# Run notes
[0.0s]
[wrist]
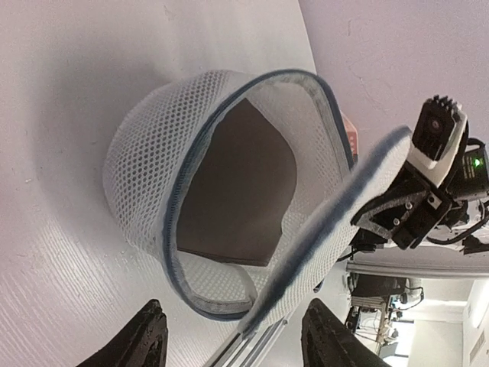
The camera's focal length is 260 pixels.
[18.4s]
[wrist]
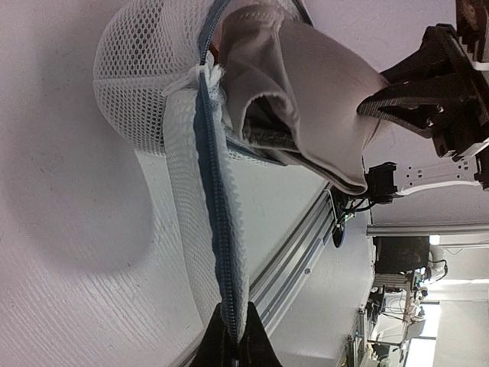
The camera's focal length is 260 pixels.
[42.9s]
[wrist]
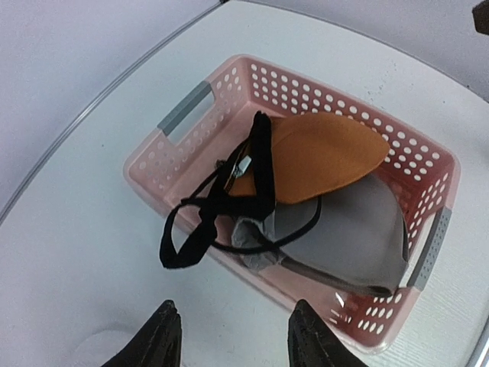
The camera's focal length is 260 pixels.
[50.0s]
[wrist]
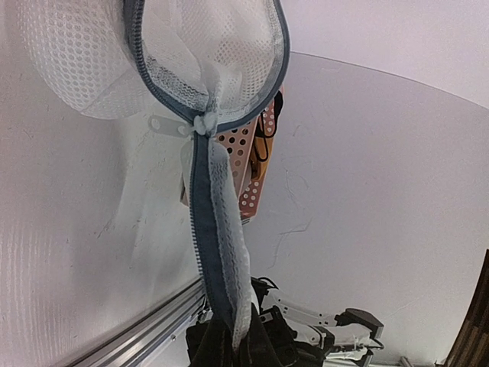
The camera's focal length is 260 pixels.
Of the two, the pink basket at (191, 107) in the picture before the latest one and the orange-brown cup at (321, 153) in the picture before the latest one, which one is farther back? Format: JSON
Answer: {"result": "pink basket"}
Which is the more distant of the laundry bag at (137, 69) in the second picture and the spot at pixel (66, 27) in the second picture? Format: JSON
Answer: {"result": "spot at pixel (66, 27) in the second picture"}
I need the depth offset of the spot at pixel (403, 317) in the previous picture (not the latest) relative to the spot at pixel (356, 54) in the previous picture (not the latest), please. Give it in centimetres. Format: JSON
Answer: {"result_cm": -24.3}
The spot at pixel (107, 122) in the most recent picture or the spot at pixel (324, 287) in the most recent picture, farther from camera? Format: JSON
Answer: {"result": "spot at pixel (324, 287) in the most recent picture"}
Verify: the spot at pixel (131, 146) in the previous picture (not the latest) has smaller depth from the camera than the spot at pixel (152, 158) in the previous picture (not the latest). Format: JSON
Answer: {"result": false}
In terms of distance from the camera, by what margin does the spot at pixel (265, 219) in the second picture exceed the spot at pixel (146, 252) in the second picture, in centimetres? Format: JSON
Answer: {"result_cm": 14.9}
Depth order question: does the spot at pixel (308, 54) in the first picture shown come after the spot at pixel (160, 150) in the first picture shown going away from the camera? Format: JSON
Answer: {"result": true}
